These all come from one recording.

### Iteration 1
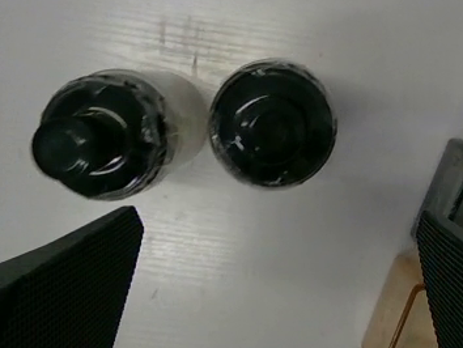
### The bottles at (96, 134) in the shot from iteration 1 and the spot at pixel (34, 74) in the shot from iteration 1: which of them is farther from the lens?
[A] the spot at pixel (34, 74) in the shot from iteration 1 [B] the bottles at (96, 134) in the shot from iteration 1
A


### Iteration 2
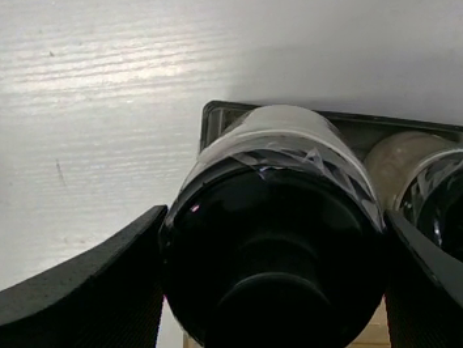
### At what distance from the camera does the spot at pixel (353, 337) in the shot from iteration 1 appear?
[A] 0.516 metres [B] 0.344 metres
B


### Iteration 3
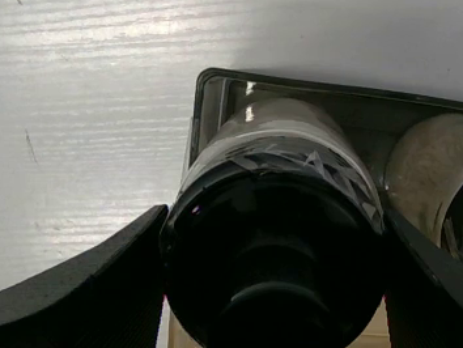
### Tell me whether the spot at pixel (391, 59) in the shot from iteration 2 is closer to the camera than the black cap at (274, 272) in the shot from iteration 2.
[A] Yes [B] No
B


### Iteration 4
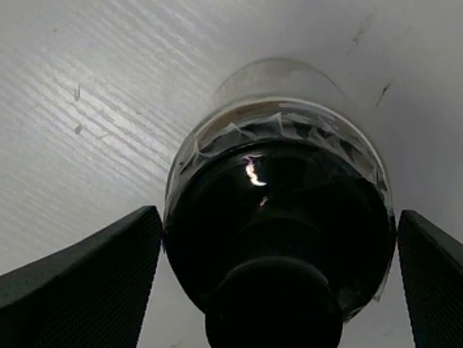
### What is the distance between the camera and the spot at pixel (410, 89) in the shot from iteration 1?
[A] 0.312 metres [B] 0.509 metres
A

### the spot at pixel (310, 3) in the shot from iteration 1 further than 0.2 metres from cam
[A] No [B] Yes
B

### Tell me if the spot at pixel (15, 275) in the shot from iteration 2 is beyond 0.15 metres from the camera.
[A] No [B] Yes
B

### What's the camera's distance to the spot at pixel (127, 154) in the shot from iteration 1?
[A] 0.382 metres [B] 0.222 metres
B

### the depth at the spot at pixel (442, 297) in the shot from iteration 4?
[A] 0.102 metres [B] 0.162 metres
A

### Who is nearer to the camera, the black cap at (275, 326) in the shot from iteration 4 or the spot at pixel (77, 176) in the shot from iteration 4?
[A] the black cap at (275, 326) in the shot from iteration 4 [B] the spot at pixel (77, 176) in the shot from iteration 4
A

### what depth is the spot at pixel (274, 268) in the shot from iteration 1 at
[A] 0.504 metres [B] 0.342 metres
B

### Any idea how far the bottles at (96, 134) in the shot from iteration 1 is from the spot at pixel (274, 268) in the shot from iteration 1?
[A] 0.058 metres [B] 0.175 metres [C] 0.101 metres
B

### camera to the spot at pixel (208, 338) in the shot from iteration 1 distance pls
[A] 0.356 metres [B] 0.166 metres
A

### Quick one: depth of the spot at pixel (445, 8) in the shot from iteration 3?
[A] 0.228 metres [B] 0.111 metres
A

